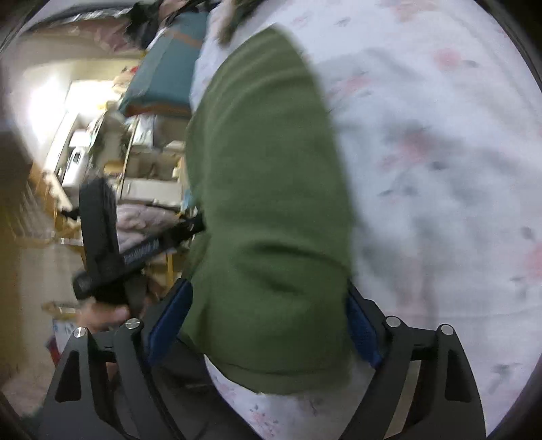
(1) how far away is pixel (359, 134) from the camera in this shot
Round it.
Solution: The depth is 12 centimeters.
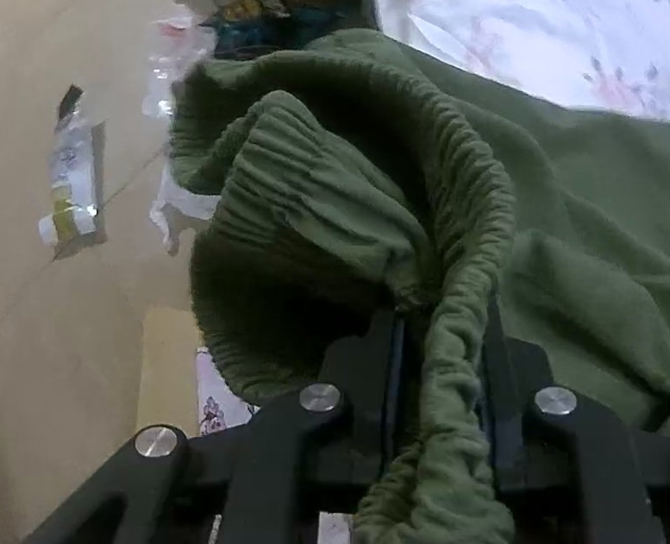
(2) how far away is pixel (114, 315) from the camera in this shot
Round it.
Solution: The depth is 82 centimeters.
